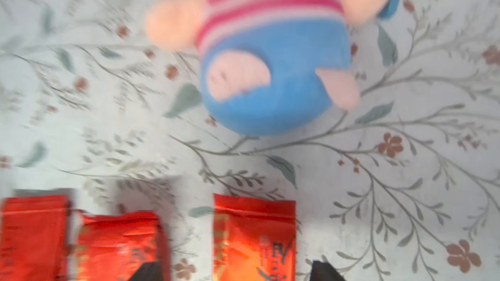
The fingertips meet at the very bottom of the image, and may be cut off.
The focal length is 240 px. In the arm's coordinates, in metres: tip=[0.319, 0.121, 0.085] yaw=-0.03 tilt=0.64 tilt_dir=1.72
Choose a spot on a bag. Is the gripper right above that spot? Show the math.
Bag: at (253, 272)
Where the gripper would land: (249, 243)
Error right in the picture ~ 0.003 m
Error up in the picture ~ -0.016 m
Picture right, in the arm's axes = (cos(yaw), sin(yaw)) = (cos(-0.03), sin(-0.03)) = (1.000, -0.030)
Picture up, in the arm's axes = (-sin(yaw), cos(yaw)) = (0.030, 1.000)
Move = error right * picture right + error up * picture up = 0.003 * (1.000, -0.030) + (-0.016) * (0.030, 1.000) = (0.003, -0.016) m
New position = tip + move = (0.319, 0.121) + (0.003, -0.016) = (0.322, 0.105) m
Length of the move = sqrt(0.003**2 + (-0.016)**2) = 0.016 m
Lined up (within 0.02 m)? 0.016 < 0.02, so yes
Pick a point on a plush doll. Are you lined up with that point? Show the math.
Plush doll: at (263, 12)
Where the gripper would land: (249, 243)
Error right in the picture ~ 0.012 m
Error up in the picture ~ 0.107 m
Picture right, in the arm's axes = (cos(yaw), sin(yaw)) = (cos(-0.03), sin(-0.03)) = (1.000, -0.030)
Picture up, in the arm's axes = (-sin(yaw), cos(yaw)) = (0.030, 1.000)
Move = error right * picture right + error up * picture up = 0.012 * (1.000, -0.030) + 0.107 * (0.030, 1.000) = (0.015, 0.107) m
New position = tip + move = (0.319, 0.121) + (0.015, 0.107) = (0.334, 0.228) m
Length of the move = sqrt(0.015**2 + 0.107**2) = 0.108 m
Lined up (within 0.02 m)? 0.108 >= 0.02, so no
